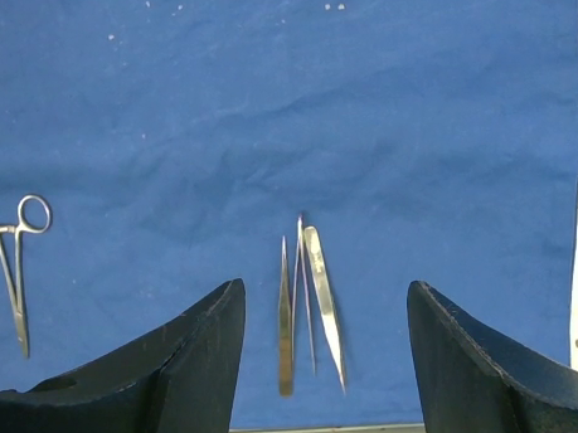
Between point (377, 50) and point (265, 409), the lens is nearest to point (377, 50).
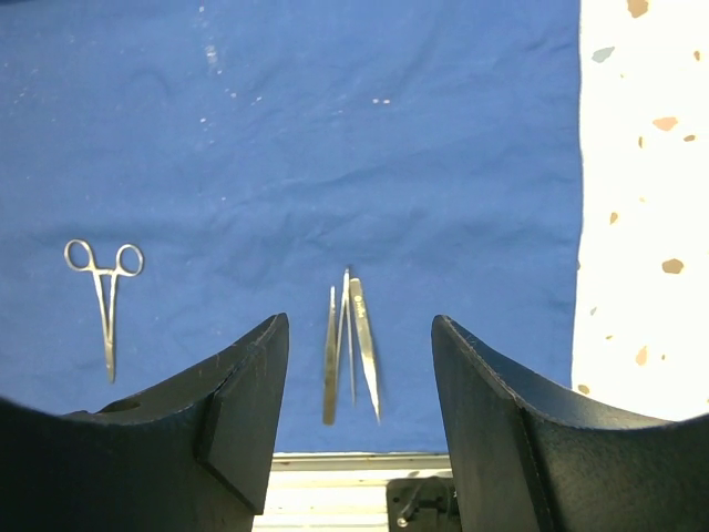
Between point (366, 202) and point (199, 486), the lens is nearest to point (199, 486).
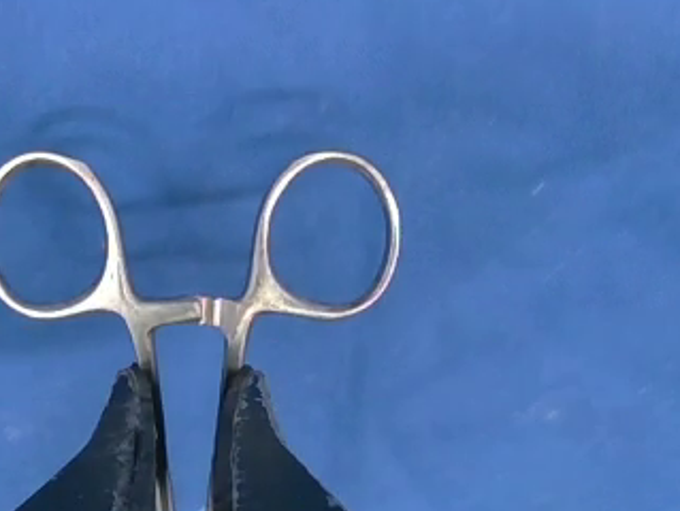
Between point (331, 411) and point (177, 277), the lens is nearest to point (177, 277).
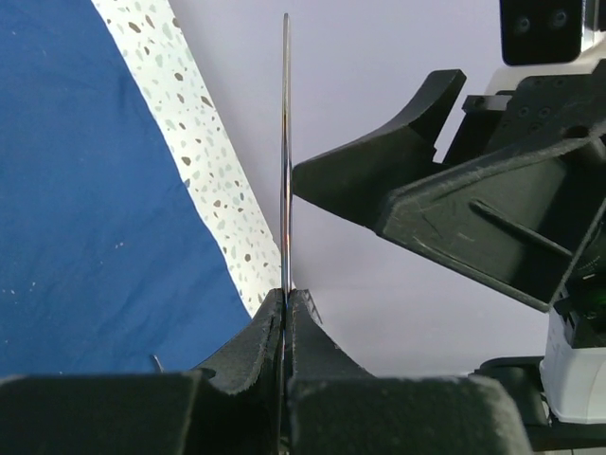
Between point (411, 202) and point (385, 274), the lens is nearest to point (411, 202).
